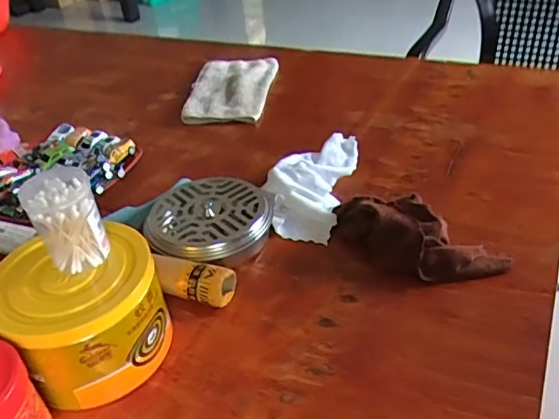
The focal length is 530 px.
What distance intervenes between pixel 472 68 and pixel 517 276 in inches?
20.04

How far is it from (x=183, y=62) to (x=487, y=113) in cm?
60.5

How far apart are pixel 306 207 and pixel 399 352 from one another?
0.21 m

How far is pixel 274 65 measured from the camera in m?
1.00

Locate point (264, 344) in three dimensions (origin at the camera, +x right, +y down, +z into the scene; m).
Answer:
(-0.014, 0.125, 0.486)

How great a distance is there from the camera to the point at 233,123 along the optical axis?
33.13 inches

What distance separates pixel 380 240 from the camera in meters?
0.54

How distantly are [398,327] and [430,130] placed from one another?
0.38m

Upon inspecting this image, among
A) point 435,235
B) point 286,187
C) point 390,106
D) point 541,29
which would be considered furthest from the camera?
point 541,29

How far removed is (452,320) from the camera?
494mm

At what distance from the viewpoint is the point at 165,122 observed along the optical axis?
0.88 metres

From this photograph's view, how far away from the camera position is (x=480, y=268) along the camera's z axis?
1.720 feet

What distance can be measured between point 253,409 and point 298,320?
3.90 inches

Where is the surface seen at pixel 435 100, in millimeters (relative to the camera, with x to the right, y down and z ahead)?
(249, -174, 841)

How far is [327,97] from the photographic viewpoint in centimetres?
88.7

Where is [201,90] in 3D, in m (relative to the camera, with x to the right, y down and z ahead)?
(-0.136, -0.207, 0.917)

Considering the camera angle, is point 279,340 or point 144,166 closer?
point 279,340

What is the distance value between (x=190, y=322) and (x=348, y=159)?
0.30 m

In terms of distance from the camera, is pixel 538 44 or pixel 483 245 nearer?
pixel 483 245

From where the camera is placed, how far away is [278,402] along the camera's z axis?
439 millimetres

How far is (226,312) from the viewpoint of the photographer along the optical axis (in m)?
0.52

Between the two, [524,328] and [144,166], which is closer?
[524,328]

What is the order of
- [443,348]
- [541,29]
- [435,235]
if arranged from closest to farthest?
[443,348] < [435,235] < [541,29]
